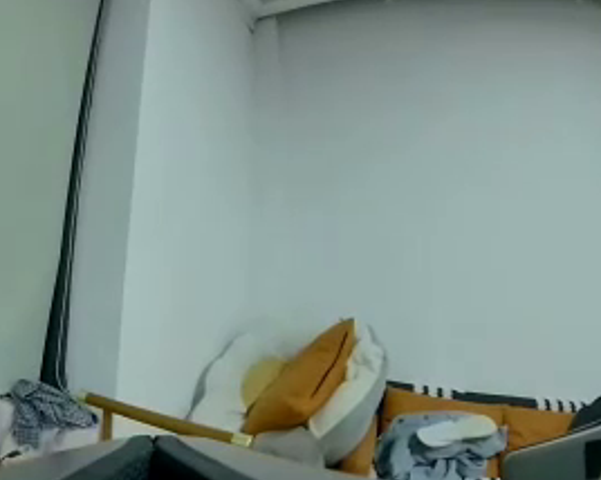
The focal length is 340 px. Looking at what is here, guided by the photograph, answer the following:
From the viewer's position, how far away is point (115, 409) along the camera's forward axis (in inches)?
20.76

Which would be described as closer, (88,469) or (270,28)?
(88,469)

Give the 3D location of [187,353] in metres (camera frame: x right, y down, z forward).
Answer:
(-0.415, 0.443, 1.212)

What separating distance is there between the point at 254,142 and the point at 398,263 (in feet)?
3.257

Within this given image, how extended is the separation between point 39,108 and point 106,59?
337mm

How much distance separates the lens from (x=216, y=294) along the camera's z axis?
144.9cm

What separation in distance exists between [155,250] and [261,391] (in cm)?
76.2

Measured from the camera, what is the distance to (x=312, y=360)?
1230 mm

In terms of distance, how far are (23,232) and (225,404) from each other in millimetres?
1013

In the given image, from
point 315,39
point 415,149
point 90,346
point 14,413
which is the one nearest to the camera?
point 14,413

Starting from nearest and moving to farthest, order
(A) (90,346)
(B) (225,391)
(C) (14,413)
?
(C) (14,413) < (A) (90,346) < (B) (225,391)

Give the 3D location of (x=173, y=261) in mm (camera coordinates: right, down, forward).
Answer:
(-423, 70, 1097)

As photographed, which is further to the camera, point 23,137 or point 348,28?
point 348,28

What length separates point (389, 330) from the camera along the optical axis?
5.506 ft

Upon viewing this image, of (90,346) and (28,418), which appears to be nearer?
(28,418)

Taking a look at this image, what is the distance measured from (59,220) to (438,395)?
1.734m

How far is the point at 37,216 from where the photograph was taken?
777mm

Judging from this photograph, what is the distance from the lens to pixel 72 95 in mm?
900

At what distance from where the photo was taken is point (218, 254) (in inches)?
57.73

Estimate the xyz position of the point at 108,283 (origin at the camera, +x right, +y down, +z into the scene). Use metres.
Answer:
(-0.541, 0.124, 0.855)

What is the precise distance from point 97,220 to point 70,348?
0.436 m

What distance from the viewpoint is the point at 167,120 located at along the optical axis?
1054 millimetres

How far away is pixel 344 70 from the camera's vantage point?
74.62 inches
